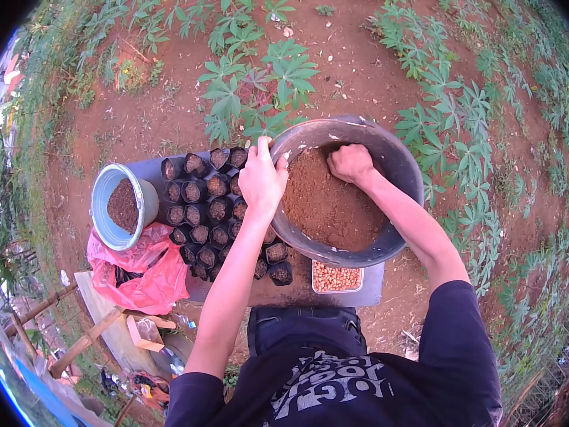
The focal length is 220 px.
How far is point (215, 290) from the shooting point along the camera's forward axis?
1.033ft

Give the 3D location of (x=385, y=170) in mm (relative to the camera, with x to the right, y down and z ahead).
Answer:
(246, -108, 490)

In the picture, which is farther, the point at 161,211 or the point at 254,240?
the point at 161,211

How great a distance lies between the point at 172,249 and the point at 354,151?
1.964 feet

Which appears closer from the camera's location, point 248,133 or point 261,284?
point 261,284

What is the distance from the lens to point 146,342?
1.13 m

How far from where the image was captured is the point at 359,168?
45.5 cm

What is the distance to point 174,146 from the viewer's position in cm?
137.1

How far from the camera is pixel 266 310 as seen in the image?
0.64 m

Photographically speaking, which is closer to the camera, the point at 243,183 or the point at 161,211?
the point at 243,183

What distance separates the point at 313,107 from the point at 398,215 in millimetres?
1178

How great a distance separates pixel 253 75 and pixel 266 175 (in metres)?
0.62

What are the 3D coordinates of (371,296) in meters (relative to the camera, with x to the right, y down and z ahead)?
(0.280, 0.269, 0.629)

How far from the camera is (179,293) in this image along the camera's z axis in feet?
1.95

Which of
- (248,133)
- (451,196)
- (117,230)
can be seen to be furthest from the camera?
(451,196)

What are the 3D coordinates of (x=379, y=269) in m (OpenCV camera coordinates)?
(0.294, 0.174, 0.616)

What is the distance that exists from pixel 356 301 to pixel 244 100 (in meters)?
1.27

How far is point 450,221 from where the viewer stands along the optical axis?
37.24 inches

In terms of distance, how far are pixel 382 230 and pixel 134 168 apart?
87.4cm

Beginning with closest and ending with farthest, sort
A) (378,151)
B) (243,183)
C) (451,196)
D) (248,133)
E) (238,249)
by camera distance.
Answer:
(238,249) < (243,183) < (378,151) < (248,133) < (451,196)

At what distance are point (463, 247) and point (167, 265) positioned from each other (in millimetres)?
1506

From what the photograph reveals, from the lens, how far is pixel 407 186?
42.0 centimetres

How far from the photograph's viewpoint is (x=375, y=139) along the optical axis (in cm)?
40.9
